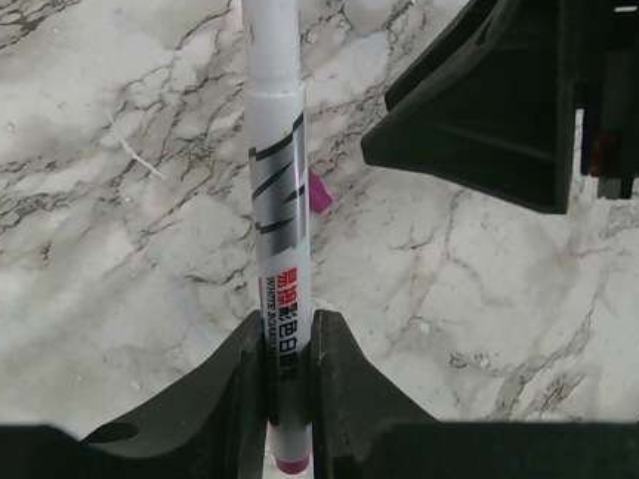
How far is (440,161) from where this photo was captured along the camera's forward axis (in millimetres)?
214

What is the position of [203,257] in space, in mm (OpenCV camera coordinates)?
(-53, 9, 266)

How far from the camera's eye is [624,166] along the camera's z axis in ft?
0.557

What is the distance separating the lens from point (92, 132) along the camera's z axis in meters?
0.252

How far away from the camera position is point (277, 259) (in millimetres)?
104

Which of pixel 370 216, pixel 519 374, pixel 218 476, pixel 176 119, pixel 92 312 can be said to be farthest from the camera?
pixel 519 374

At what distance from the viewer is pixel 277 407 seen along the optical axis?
12.3cm

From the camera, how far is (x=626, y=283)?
1.290 feet

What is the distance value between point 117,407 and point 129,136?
117 mm

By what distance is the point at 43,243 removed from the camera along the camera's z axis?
237 mm

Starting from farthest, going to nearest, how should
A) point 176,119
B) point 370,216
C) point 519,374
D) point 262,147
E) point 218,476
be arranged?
point 519,374, point 370,216, point 176,119, point 262,147, point 218,476

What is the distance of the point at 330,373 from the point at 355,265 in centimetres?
20.2

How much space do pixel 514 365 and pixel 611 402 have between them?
87mm

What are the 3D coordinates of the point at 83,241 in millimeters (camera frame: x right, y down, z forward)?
(-99, 1, 244)

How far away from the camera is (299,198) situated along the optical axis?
99 millimetres

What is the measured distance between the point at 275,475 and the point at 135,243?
4.88 inches

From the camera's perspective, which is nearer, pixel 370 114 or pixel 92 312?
pixel 92 312

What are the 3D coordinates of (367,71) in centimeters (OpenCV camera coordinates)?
(2.7, -9.3, 32.2)

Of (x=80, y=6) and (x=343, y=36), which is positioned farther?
(x=343, y=36)

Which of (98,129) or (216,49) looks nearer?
(98,129)

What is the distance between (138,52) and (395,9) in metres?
0.153

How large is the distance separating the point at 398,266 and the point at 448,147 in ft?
0.379

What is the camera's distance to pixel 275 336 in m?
0.114
